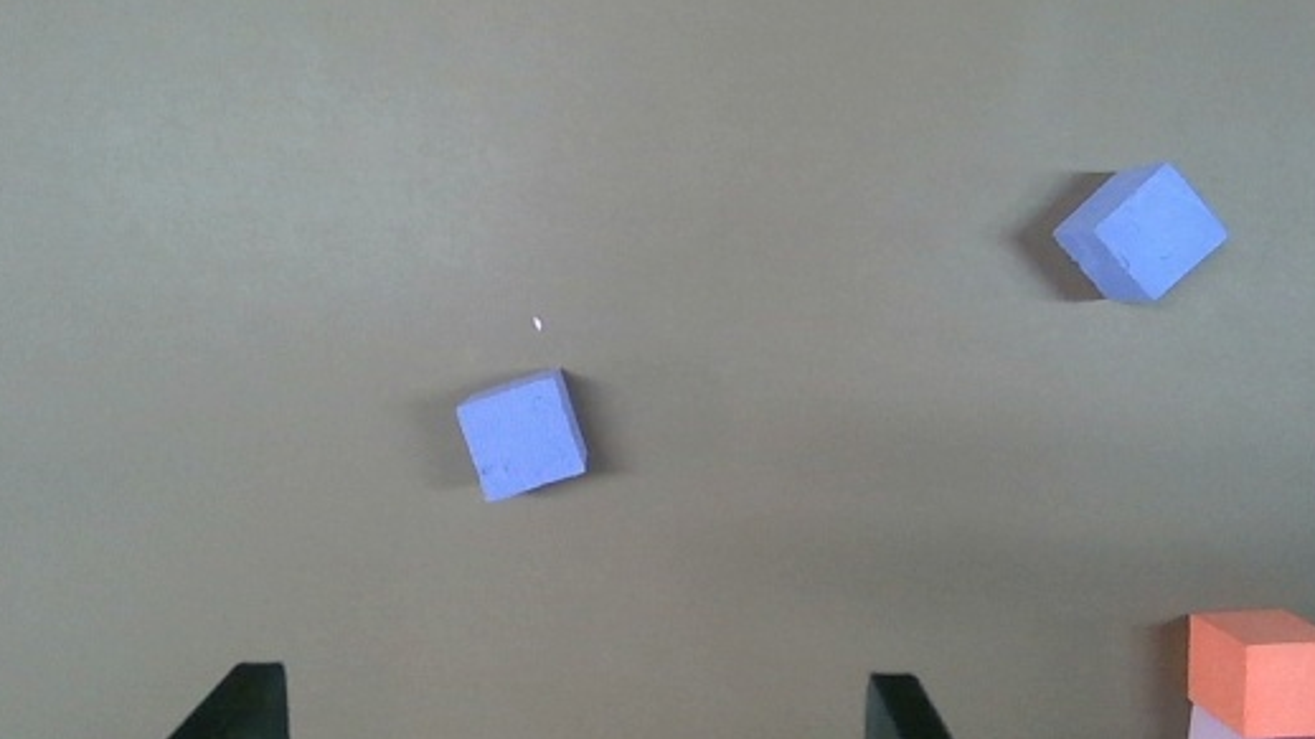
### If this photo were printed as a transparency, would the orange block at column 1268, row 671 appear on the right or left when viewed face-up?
right

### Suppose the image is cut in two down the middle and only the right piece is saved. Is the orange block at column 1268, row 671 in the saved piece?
yes

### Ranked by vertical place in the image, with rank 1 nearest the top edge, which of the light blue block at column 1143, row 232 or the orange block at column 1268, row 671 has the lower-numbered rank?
the light blue block

